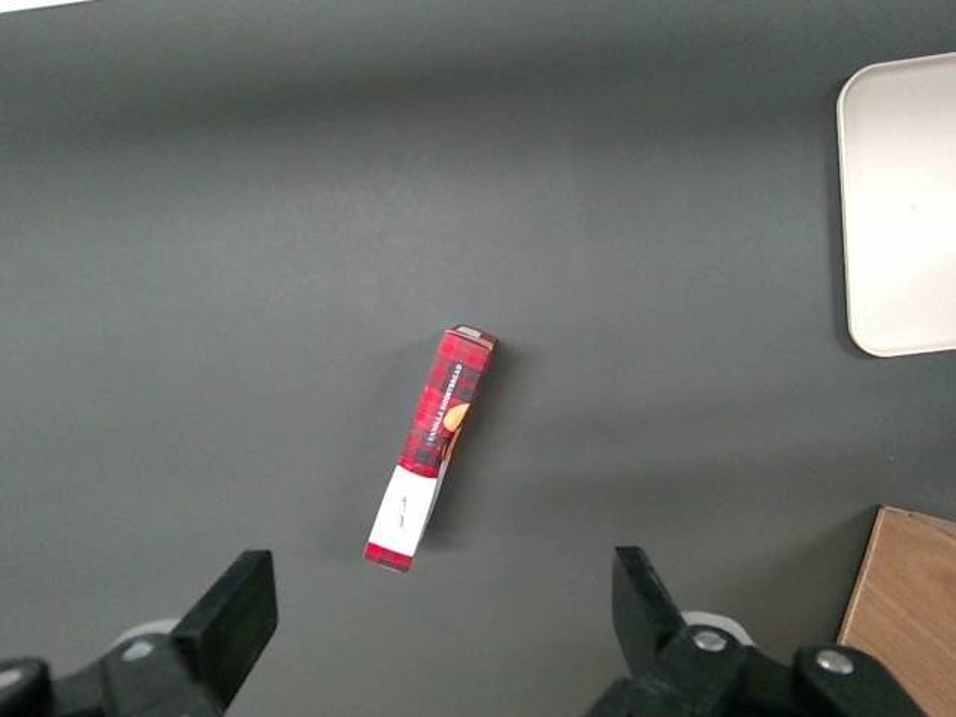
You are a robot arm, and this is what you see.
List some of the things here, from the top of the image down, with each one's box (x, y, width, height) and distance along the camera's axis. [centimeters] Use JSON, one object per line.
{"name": "white tray", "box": [838, 54, 118, 303], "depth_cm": 52.0}
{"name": "red and white box", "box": [364, 326, 132, 246], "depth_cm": 47.6}
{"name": "brown wooden block", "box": [838, 506, 118, 211], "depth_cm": 50.8}

